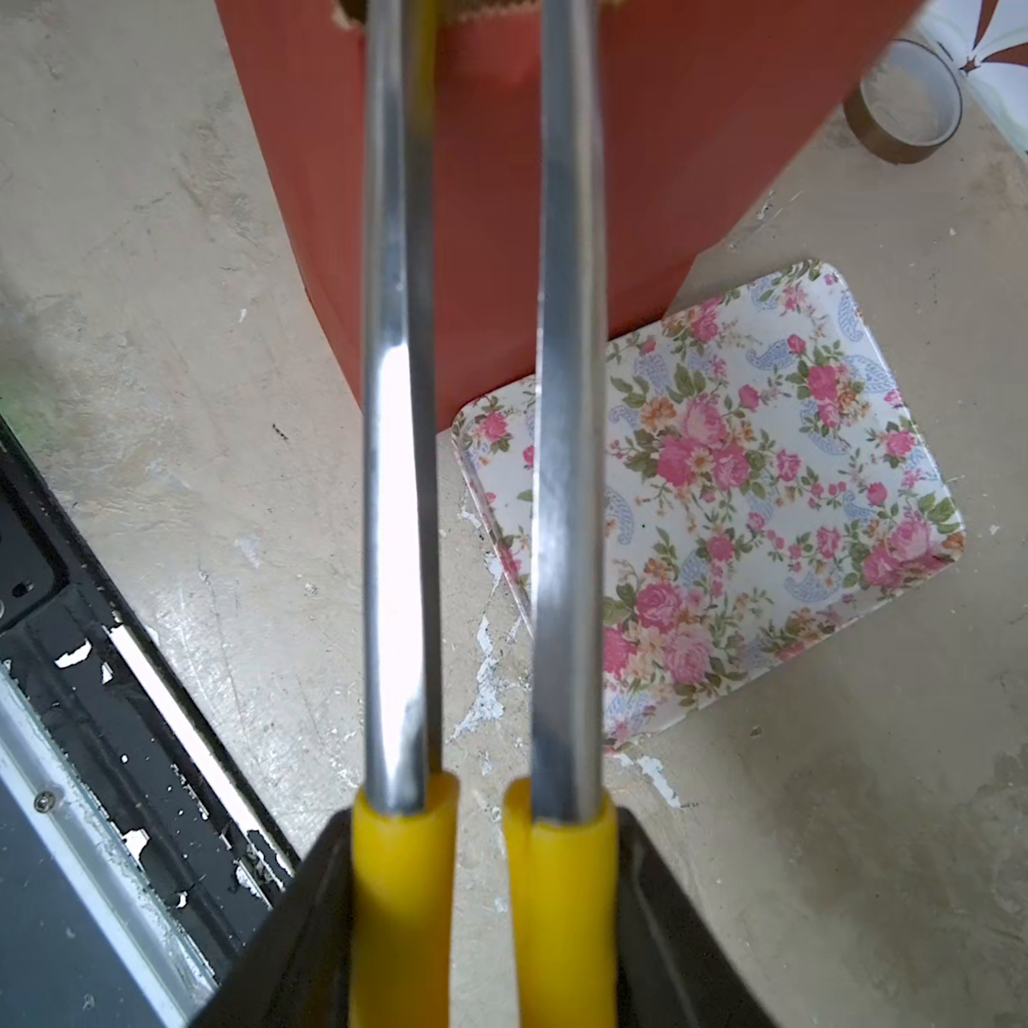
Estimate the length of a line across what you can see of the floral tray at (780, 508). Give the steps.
Actual size ≈ 21.5 cm
Opposite edges: (635, 332), (796, 653)
Apparent size = √((796 − 635)² + (653 − 332)²) = 359 px
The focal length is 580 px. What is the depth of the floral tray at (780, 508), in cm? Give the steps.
Distance from the camera = focal length × actual size / apparent size = 580 × 21.5 / 359 = 34.7 cm
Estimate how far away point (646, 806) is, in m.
0.345
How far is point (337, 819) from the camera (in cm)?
8.9
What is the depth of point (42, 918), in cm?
29.4
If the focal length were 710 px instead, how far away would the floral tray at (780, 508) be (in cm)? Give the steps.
Distance from the camera = focal length × actual size / apparent size = 710 × 21.5 / 359 = 42.5 cm
